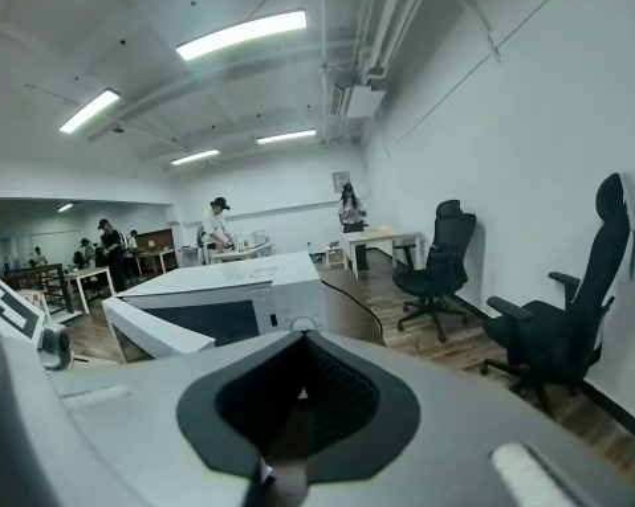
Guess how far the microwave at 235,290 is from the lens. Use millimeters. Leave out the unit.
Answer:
333
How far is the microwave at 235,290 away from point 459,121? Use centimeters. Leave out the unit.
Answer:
217.4
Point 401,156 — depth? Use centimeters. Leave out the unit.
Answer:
275.4
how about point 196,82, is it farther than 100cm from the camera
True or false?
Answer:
True
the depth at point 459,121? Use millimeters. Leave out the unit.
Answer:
1381
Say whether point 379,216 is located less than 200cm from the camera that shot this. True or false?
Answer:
False
